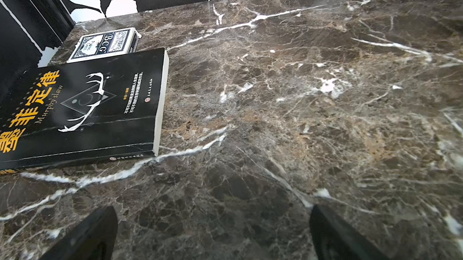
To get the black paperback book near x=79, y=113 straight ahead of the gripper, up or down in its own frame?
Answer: In the gripper frame, pointing straight at the black paperback book near x=79, y=113 requires the gripper to move down.
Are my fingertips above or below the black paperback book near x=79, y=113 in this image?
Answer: In the image, the fingertips are below the black paperback book near x=79, y=113.
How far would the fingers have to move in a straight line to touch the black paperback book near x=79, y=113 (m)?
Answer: Around 0.200 m to the black paperback book near x=79, y=113.
